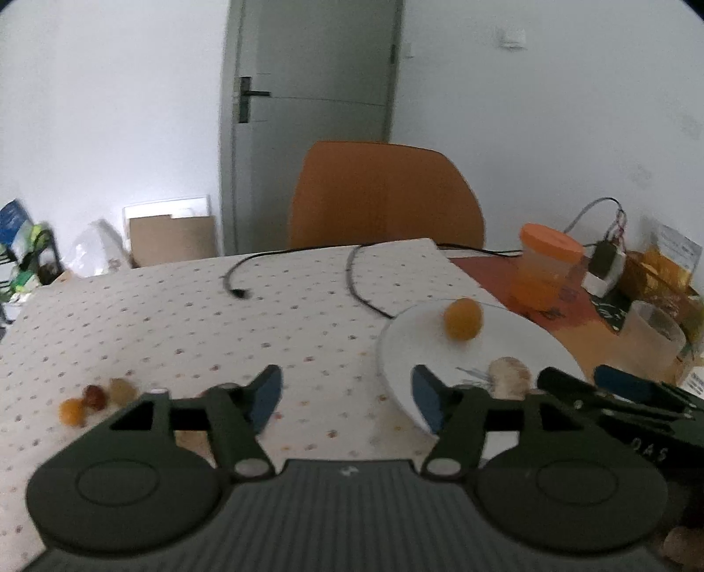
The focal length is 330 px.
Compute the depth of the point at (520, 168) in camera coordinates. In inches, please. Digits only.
36.2

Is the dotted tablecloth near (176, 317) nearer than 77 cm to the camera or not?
yep

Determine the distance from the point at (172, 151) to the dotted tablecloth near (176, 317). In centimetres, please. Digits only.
139.3

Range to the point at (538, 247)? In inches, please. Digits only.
15.6

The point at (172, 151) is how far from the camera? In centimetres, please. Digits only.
132.8

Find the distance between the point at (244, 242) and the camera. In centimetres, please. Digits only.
169.9

